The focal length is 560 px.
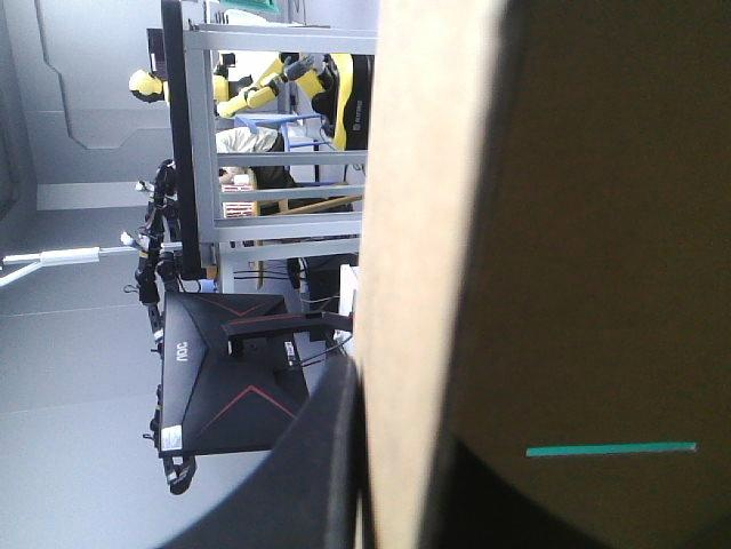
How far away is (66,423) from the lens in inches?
115.39

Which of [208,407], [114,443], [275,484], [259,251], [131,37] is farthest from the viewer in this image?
[131,37]

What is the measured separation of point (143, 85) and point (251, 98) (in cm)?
67.2

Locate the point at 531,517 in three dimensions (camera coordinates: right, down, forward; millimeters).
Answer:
(19, 30, 63)

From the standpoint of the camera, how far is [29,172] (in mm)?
4755

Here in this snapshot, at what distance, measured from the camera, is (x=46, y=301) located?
12.097ft

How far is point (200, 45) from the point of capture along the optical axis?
1805 millimetres

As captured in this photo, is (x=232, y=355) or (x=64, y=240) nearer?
(x=232, y=355)

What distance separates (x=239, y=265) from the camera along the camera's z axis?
2204 mm

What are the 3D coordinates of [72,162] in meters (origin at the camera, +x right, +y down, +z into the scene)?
(-2.436, -0.705, 4.825)

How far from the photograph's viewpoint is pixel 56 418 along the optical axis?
2952mm

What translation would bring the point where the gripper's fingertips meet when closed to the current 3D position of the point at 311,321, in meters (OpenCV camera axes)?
(-0.145, 0.190, 1.527)

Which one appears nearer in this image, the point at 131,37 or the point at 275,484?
the point at 275,484

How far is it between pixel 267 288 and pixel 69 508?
134.4 centimetres

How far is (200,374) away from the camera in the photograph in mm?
1522

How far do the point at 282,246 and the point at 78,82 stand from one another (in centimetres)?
337.4

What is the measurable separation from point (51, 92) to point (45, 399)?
2.662m

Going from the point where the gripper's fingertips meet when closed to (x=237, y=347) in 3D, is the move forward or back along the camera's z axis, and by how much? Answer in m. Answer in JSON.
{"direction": "forward", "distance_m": 1.482}

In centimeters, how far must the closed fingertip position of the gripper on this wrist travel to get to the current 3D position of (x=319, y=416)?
3.2

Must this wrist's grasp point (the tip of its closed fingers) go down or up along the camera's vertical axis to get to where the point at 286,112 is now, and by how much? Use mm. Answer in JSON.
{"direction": "up", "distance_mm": 896}

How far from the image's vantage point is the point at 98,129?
4.747 metres

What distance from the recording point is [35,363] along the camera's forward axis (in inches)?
128.02

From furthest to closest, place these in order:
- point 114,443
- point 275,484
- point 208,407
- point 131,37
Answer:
point 131,37 → point 114,443 → point 208,407 → point 275,484

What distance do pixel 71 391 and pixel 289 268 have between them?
1.572m

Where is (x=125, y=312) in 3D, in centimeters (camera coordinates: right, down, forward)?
(-151.6, 43.0, 366.4)

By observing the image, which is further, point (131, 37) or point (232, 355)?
point (131, 37)

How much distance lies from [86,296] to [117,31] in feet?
6.995
